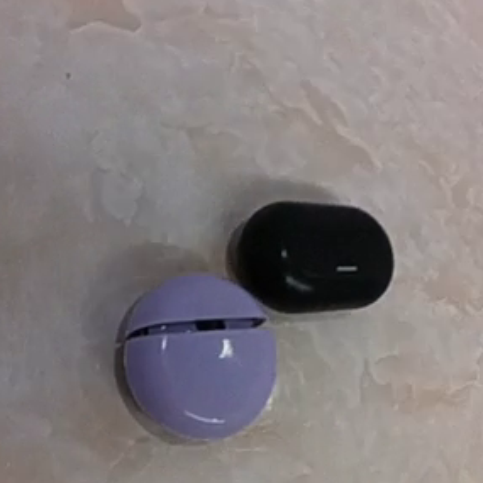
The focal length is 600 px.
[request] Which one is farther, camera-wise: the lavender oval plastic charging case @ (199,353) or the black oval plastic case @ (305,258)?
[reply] black oval plastic case
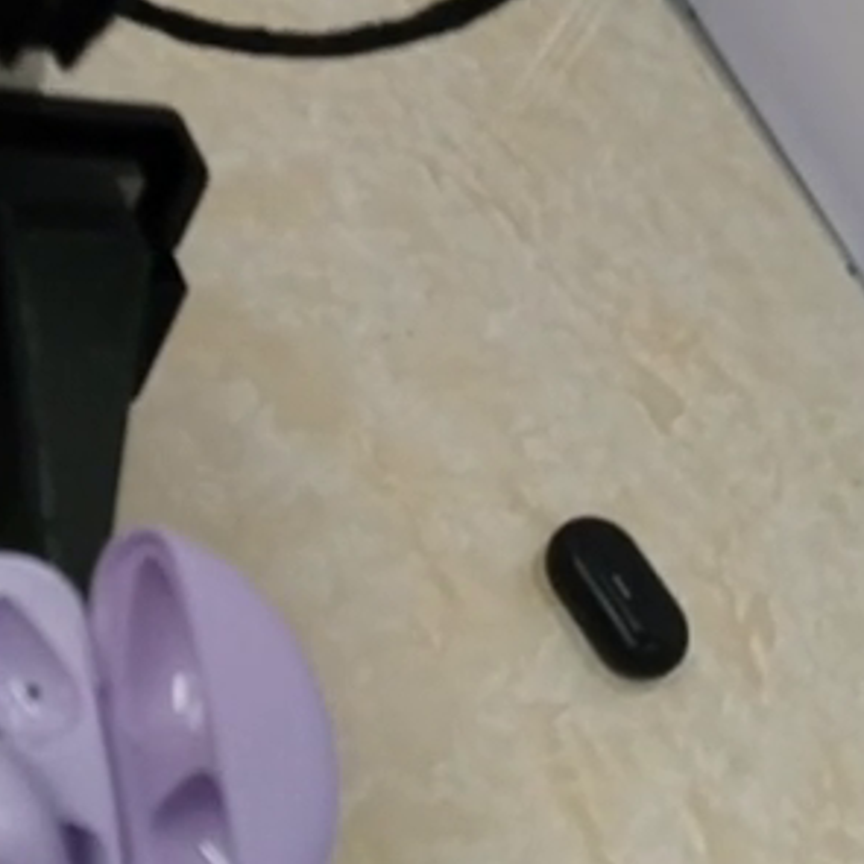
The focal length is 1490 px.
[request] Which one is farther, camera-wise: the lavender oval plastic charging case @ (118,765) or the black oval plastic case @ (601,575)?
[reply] black oval plastic case
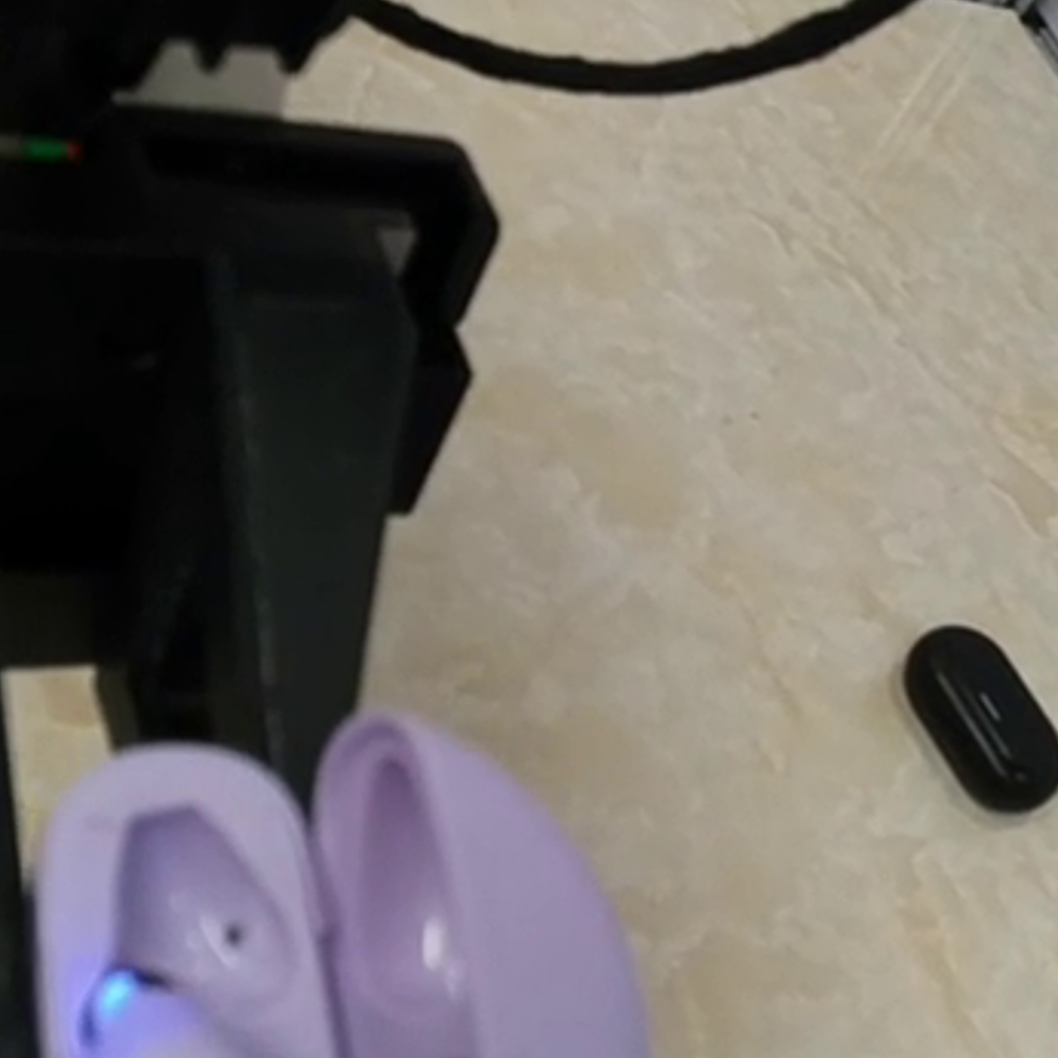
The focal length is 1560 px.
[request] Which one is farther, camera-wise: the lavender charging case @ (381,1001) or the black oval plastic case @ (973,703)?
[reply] black oval plastic case
